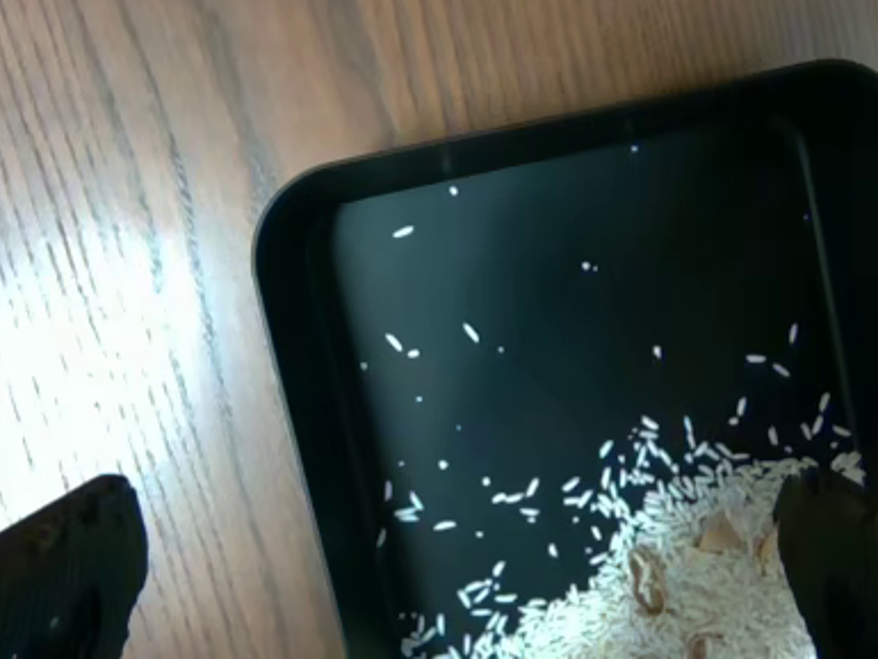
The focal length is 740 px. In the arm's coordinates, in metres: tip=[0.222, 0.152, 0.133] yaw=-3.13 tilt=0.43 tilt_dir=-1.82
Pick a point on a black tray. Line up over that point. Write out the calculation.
Black tray: pixel (733, 192)
Going straight down, the gripper lands at: (401, 336)
Offset right in the image ≈ 0.109 m
Offset up in the image ≈ 0.048 m
Image right, in the arm's axes = (cos(yaw), sin(yaw)) = (cos(-3.13), sin(-3.13)) = (-1.000, -0.012)
Image up, in the arm's axes = (-sin(yaw), cos(yaw)) = (0.012, -1.000)
Move = offset right · image right + offset up · image up = 0.109 · (-1.000, -0.012) + 0.048 · (0.012, -1.000) = (-0.108, -0.049) m
Target = tip + move = (0.222, 0.152) + (-0.108, -0.049) = (0.114, 0.103) m
Distance to move = √((-0.108)² + (-0.049)²) = 0.119 m
Lined up before the move (within 0.02 m)? 0.119 ≥ 0.02, so no
